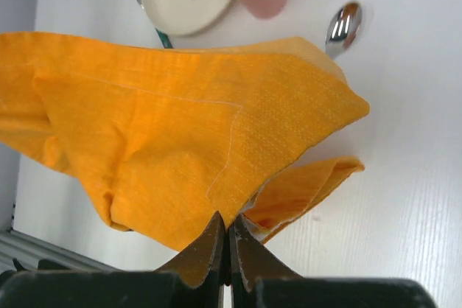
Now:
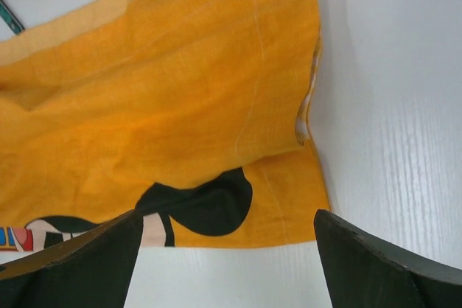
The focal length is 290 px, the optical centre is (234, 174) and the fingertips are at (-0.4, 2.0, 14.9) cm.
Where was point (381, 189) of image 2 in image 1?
[411, 241]
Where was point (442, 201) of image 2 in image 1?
[451, 260]
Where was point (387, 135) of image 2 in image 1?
[423, 207]
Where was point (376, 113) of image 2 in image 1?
[420, 190]
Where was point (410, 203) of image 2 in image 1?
[429, 255]
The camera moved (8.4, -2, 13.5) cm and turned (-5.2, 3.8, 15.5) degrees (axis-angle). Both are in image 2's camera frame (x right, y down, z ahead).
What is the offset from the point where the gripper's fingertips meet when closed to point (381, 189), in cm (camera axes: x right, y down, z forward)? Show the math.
Match in image 1: (411, 241)
Lens distortion: small
Without the rotation = (411, 241) rotated by (5.2, -3.8, -15.5) degrees = (392, 168)
Disparity in y = 168 - 189 = -21 px
Pixels from centre = 168 - 174 = -6 px
Depth = (focal length × move down - pixels from centre × move ahead) / disparity = (290 × (-2) - (-6) × 13.5) / (-21) = (-580 - (-81)) / (-21) = -499 / (-21) = 23.8 cm
Right of the camera = (x - centre x) × depth / focal length = (381 - 234) × 23.8 / 290 = 12.1 cm
Down from the camera = (y - centre y) × depth / focal length = (189 - 174) × 23.8 / 290 = 1.2 cm
Offset = (right, down, depth) - fingertips = (12.1, 1.2, 23.8) - (-0.4, 2.0, 14.9) = (12.5, -0.8, 8.9) cm
Would the fingertips close on that exact spot? no
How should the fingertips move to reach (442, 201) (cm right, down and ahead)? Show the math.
Match in image 1: (451, 260)
Lens distortion: small
Without the rotation = (451, 260) rotated by (5.2, -3.8, -15.5) degrees = (431, 175)
Disparity in y = 175 - 201 = -26 px
Pixels from centre = 175 - 174 = 1 px
Depth = (focal length × move down - pixels from centre × move ahead) / disparity = (290 × (-2) - 1 × 13.5) / (-26) = (-580 - 13.5) / (-26) = -593.5 / (-26) = 22.8 cm
Right of the camera ≈ 16.6 cm
Down from the camera ≈ 2.1 cm
Offset = (right, down, depth) - fingertips = (16.6, 2.1, 22.8) - (-0.4, 2.0, 14.9) = (17.0, 0.1, 7.9) cm
Would the fingertips close on that exact spot? no
